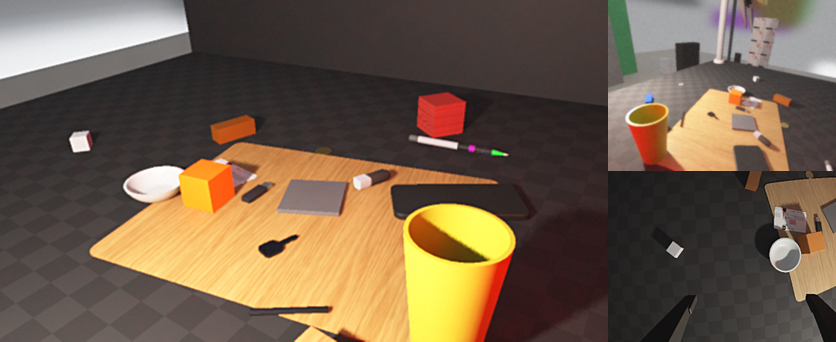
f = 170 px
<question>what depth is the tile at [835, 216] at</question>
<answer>About 39.2 cm.</answer>
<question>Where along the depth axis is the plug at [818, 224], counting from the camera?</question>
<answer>The depth is 38.7 cm.</answer>
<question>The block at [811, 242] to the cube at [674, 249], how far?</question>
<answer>I get 29.6 cm.</answer>
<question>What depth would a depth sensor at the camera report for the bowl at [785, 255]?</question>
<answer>38.5 cm from the camera.</answer>
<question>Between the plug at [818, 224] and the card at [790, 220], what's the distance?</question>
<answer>It's about 7.9 cm.</answer>
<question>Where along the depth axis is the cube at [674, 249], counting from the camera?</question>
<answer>The cube at [674, 249] sits about 35.6 cm away.</answer>
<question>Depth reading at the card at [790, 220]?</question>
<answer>The camera is 39.0 cm from the card at [790, 220].</answer>
